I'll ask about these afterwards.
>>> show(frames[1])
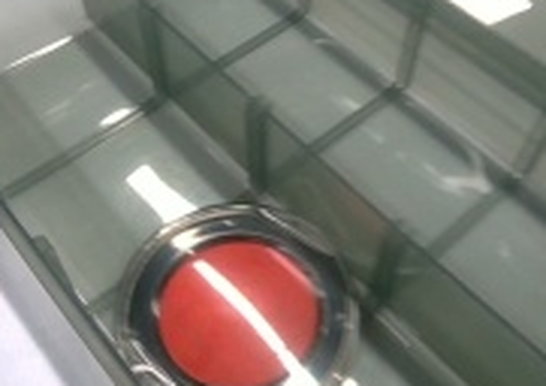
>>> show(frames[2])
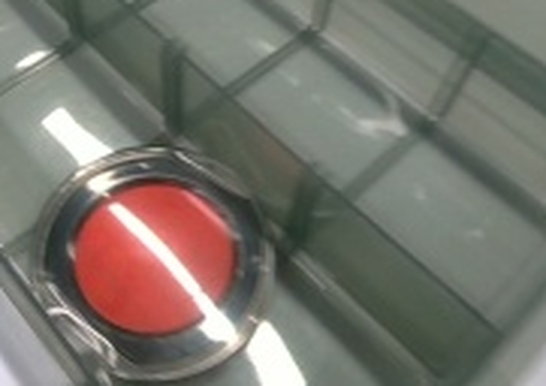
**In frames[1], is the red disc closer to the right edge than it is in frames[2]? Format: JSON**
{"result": "yes"}

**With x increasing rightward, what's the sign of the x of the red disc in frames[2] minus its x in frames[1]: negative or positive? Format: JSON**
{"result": "negative"}

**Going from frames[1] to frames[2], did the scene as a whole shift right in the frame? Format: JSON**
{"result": "no"}

